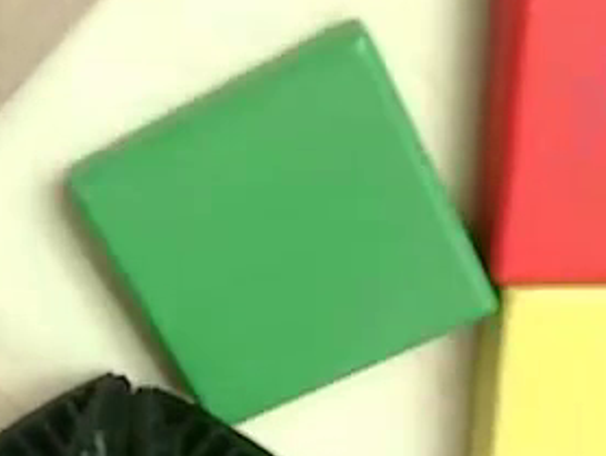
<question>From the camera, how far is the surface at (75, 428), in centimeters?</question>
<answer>around 10.8 cm</answer>
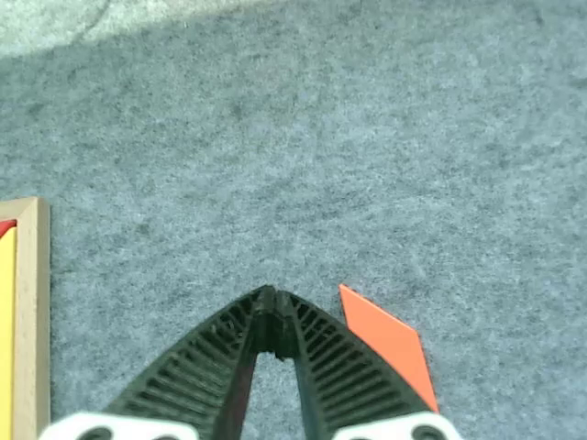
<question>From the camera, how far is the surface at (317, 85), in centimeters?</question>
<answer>around 19.9 cm</answer>
